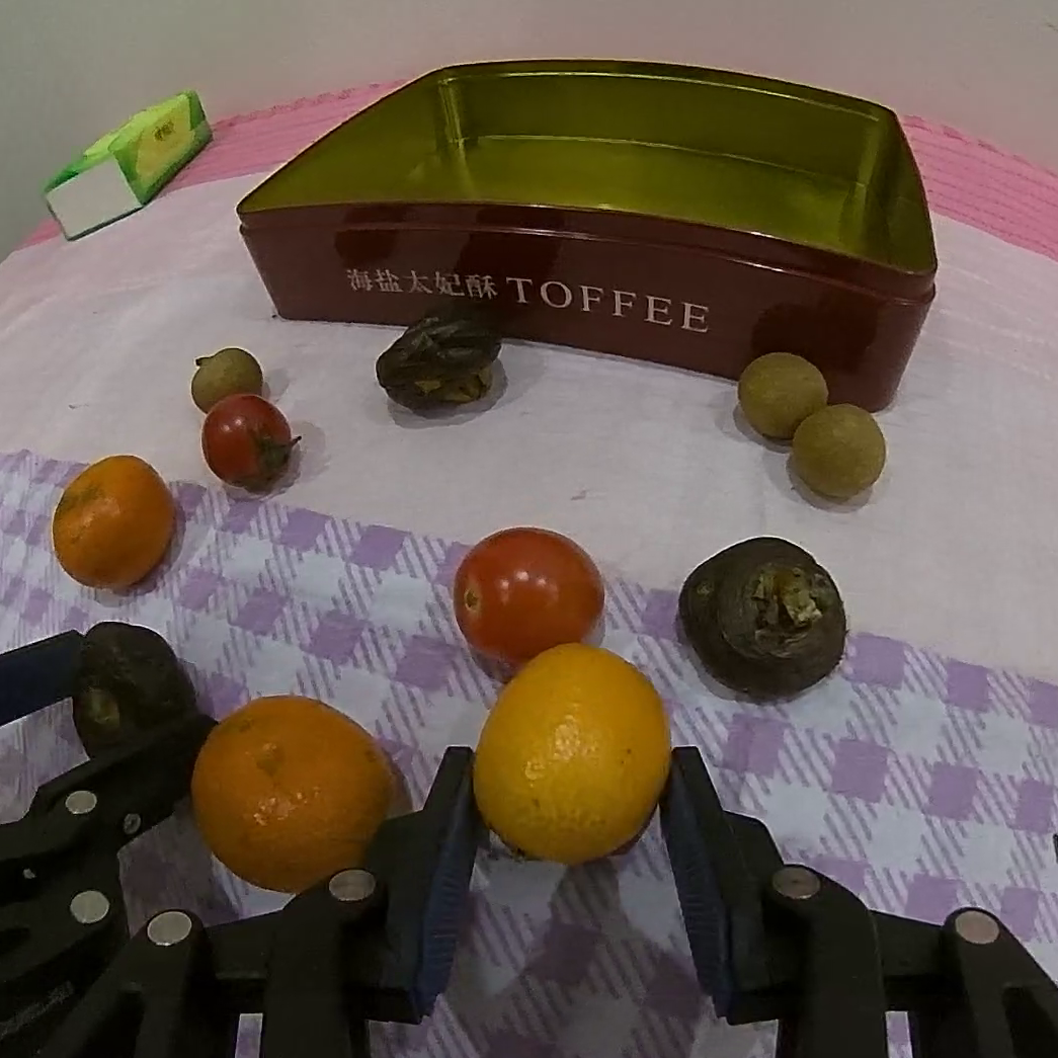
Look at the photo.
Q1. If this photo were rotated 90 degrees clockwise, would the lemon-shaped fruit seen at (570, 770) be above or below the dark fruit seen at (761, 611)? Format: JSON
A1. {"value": "above"}

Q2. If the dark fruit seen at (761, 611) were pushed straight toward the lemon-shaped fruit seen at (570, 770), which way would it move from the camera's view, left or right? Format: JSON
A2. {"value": "left"}

